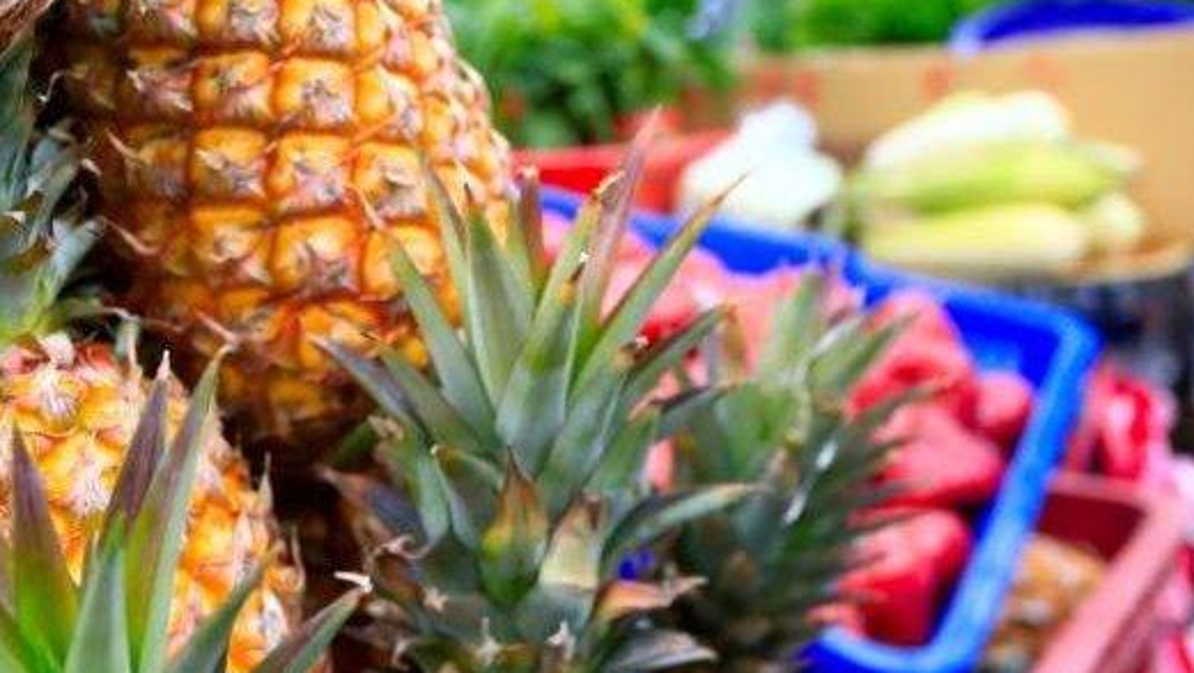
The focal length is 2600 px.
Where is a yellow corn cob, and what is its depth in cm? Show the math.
Position in the image: (999, 178)
Edges: (855, 189), (1133, 166)
Apparent size = √((1133 - 855)² + (189 - 166)²) = 279 px
Actual size ≈ 21.2 cm
Distance = focal length × actual size / apparent size = 2600 × 21.2 / 279 = 197.6 cm
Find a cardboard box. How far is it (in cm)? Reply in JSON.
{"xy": [1084, 76], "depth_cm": 211.2}
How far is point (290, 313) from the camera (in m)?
0.914
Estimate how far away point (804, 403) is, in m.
1.027
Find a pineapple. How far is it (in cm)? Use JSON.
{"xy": [14, 347], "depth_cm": 86.8}
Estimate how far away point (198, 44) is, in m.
0.916
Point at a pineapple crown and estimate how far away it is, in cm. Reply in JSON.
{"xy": [531, 458], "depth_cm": 90.8}
